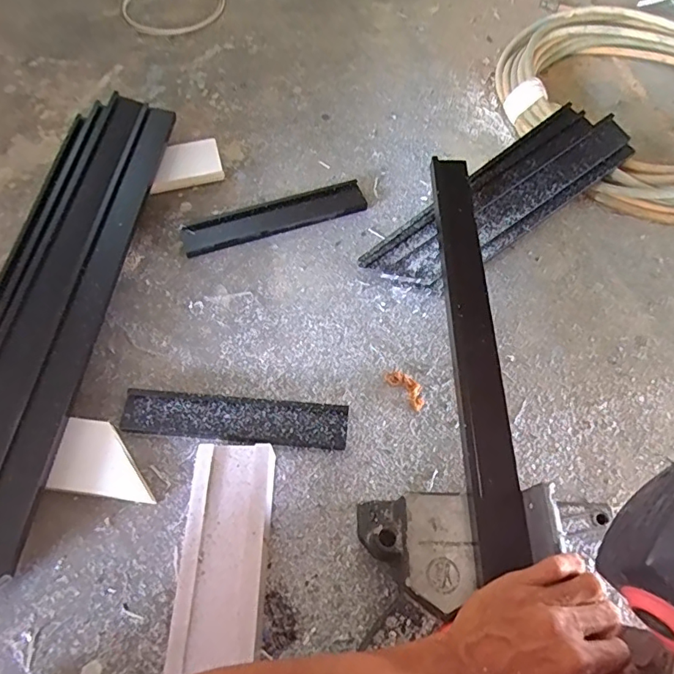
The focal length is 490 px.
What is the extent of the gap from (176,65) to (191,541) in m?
0.760

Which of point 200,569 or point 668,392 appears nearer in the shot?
point 200,569

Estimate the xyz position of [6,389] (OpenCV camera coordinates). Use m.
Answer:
(-0.331, 0.053, 0.494)

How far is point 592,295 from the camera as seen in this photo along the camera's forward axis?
0.639 metres

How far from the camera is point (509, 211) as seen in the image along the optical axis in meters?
0.629

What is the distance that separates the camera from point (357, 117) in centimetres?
78.6

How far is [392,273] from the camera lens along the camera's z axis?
2.030 feet

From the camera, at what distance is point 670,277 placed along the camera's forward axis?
65.1cm

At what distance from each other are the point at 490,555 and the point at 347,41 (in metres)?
0.851

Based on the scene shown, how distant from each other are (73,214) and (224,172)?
21.3 cm

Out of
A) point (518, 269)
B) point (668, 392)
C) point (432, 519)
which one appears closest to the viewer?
point (432, 519)

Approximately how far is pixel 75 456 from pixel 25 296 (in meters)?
0.191

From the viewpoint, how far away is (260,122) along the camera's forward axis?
0.778 meters

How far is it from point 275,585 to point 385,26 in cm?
92.3

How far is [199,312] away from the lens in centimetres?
61.9

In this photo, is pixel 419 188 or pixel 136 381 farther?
pixel 419 188

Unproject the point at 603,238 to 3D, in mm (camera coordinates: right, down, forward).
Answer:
(368, -136, 682)

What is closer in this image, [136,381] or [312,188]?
[136,381]

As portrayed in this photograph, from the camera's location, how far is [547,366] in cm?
59.2

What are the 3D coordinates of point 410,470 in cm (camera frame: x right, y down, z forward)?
(7.9, 14.4, 53.3)

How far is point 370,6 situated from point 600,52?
419mm

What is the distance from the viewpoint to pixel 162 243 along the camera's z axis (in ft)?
2.204

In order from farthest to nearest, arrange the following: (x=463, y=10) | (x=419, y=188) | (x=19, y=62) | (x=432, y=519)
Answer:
(x=463, y=10) → (x=19, y=62) → (x=419, y=188) → (x=432, y=519)
